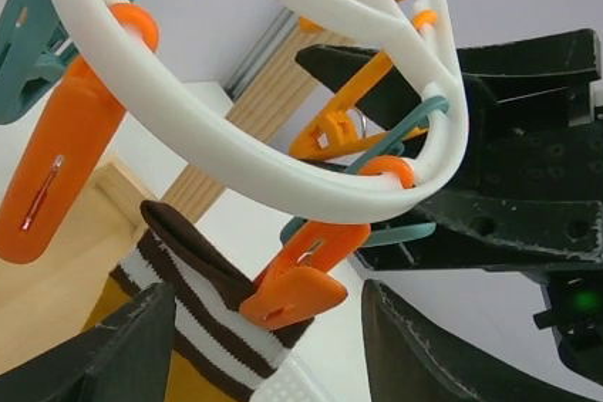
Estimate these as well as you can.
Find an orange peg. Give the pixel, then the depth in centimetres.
<293, 289>, 16.4 cm
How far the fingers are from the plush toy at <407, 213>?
I can't find the plush toy in this picture.
